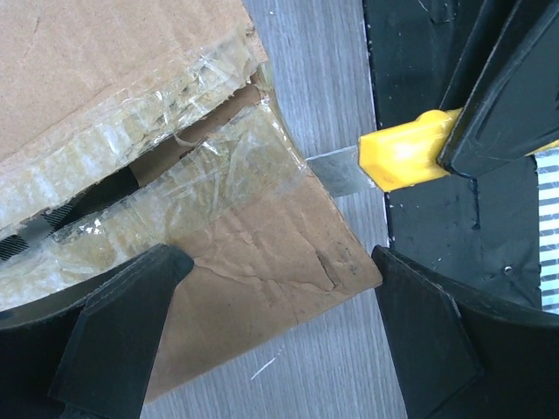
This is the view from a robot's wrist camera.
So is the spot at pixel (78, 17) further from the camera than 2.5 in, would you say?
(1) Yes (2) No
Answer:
1
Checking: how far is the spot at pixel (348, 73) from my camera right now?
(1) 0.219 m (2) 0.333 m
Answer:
1
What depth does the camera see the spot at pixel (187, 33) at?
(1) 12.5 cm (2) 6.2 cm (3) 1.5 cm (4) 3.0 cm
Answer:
1
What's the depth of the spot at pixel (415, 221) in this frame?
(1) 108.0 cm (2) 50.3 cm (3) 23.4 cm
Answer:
3
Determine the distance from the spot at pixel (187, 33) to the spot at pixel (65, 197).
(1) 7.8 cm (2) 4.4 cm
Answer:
1
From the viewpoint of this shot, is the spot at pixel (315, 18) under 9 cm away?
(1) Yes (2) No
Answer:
2
